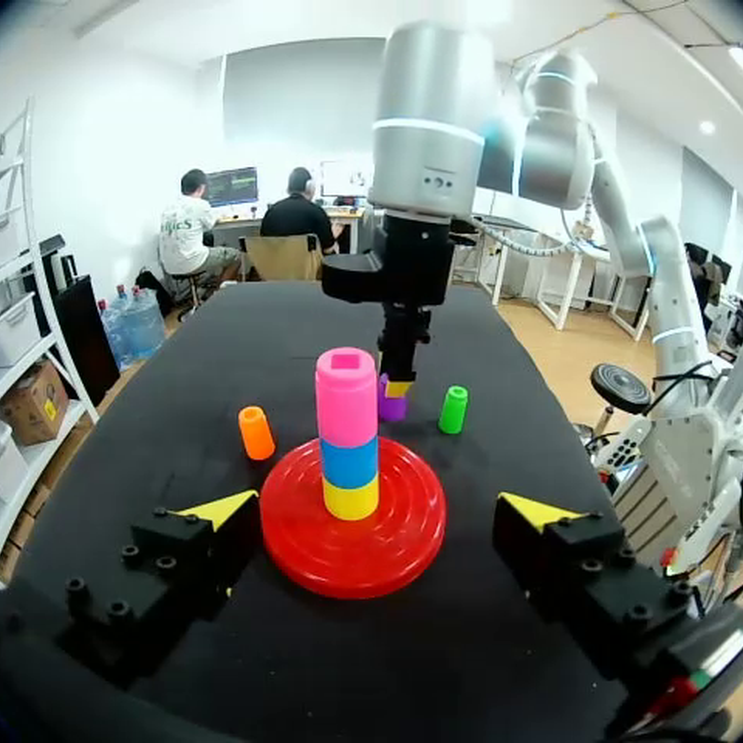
The pink cylinder at (x=347, y=370) measures 36 mm across.
The z-distance from the camera to the purple cylinder at (x=390, y=409) is 383 mm.
The longest side of the pink cylinder at (x=347, y=370) is approximately 63 mm.
In this photo, of the pink cylinder at (x=347, y=370) and the orange cylinder at (x=257, y=437), the more distant one is the orange cylinder.
Taking depth into account, the pink cylinder at (x=347, y=370) and the green cylinder at (x=457, y=398) are 196 mm apart.
